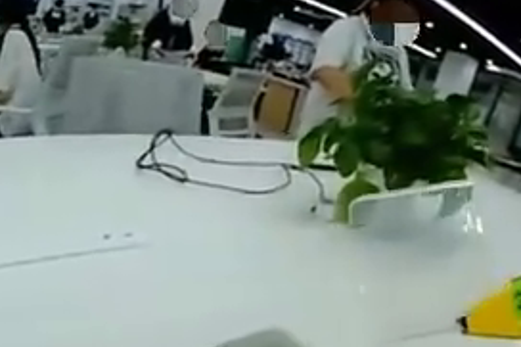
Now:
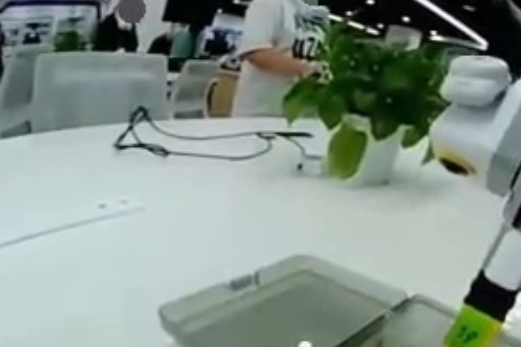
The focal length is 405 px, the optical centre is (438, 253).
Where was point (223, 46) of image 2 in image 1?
[280, 52]
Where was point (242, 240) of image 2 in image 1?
[231, 294]
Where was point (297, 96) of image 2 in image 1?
[318, 138]
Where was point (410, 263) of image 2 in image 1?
[394, 338]
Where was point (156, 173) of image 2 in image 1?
[172, 200]
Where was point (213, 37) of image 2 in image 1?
[272, 41]
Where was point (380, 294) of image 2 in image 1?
out of view
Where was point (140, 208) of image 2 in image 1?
[144, 242]
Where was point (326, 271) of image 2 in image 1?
out of view
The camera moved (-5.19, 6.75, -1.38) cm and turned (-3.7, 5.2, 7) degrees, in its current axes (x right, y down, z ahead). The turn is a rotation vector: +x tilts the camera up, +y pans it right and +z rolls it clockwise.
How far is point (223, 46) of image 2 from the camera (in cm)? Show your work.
Same point in image 1: (280, 52)
Lens distortion: too large to triangulate
Estimated depth ≈ 426.5 cm
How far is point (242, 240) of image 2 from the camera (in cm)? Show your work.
Same point in image 1: (231, 294)
Lens distortion: too large to triangulate
Estimated depth ≈ 41.9 cm
